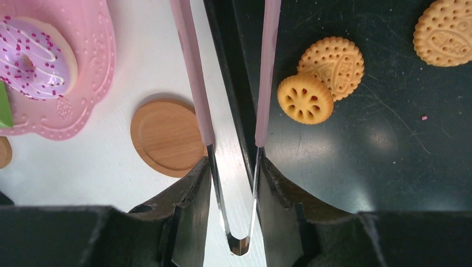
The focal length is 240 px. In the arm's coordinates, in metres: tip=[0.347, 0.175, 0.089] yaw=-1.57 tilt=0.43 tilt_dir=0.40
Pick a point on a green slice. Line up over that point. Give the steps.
Green slice: pixel (5, 111)
Where the gripper would land: (249, 116)
Error right in the picture ≈ -0.253 m
Error up in the picture ≈ -0.012 m (measured parallel to the ground, though from here the point appears above the landing spot)
Picture right, in the arm's axes = (cos(yaw), sin(yaw)) = (cos(-1.57), sin(-1.57)) = (0.001, -1.000)
Picture up, in the arm's axes = (-sin(yaw), cos(yaw)) = (1.000, 0.001)
Move = error right * picture right + error up * picture up = -0.253 * (0.001, -1.000) + (-0.012) * (1.000, 0.001) = (-0.012, 0.253) m
Target = tip + move = (0.347, 0.175) + (-0.012, 0.253) = (0.335, 0.428) m
Length of the move = sqrt((-0.012)^2 + 0.253^2) = 0.253 m
Lined up before moving (within 0.02 m)? 0.253 >= 0.02, so no
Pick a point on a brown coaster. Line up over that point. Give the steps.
Brown coaster: pixel (166, 138)
Where the gripper would land: (249, 116)
Error right in the picture ≈ -0.085 m
Error up in the picture ≈ -0.034 m
Picture right, in the arm's axes = (cos(yaw), sin(yaw)) = (cos(-1.57), sin(-1.57)) = (0.001, -1.000)
Picture up, in the arm's axes = (-sin(yaw), cos(yaw)) = (1.000, 0.001)
Move = error right * picture right + error up * picture up = -0.085 * (0.001, -1.000) + (-0.034) * (1.000, 0.001) = (-0.034, 0.085) m
Target = tip + move = (0.347, 0.175) + (-0.034, 0.085) = (0.313, 0.260) m
Length of the move = sqrt((-0.034)^2 + 0.085^2) = 0.092 m
Lined up before moving (within 0.02 m)? 0.092 >= 0.02, so no
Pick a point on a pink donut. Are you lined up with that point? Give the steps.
Pink donut: pixel (38, 63)
Where the gripper would land: (249, 116)
Error right in the picture ≈ -0.172 m
Error up in the picture ≈ 0.043 m
Picture right, in the arm's axes = (cos(yaw), sin(yaw)) = (cos(-1.57), sin(-1.57)) = (0.001, -1.000)
Picture up, in the arm's axes = (-sin(yaw), cos(yaw)) = (1.000, 0.001)
Move = error right * picture right + error up * picture up = -0.172 * (0.001, -1.000) + 0.043 * (1.000, 0.001) = (0.043, 0.172) m
Target = tip + move = (0.347, 0.175) + (0.043, 0.172) = (0.390, 0.347) m
Length of the move = sqrt(0.043^2 + 0.172^2) = 0.177 m
Lined up (within 0.02 m)? 0.177 >= 0.02, so no
